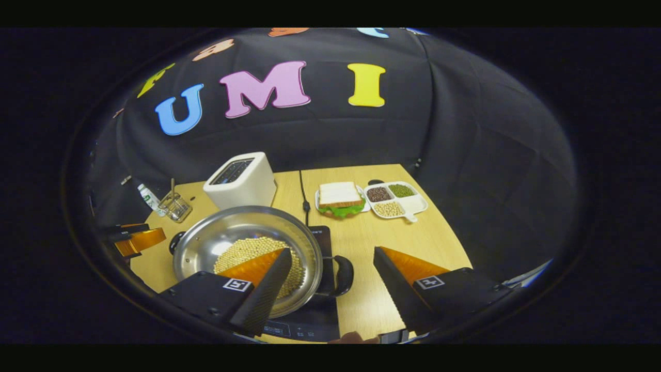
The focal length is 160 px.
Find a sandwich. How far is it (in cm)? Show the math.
Position in the image: (341, 199)
Edge pixels: (318, 199), (364, 199)
Size in pixels = 364 - 318 = 46 px
True size ≈ 9.9 cm
Depth = focal length * true size / size in pixels = 160 * 9.9 / 46 = 34.4 cm
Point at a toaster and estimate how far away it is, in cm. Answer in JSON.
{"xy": [239, 185], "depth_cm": 27.4}
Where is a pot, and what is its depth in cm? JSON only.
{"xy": [241, 222], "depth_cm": 25.3}
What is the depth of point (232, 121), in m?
0.481
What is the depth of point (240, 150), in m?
0.596
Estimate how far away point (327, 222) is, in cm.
33.2
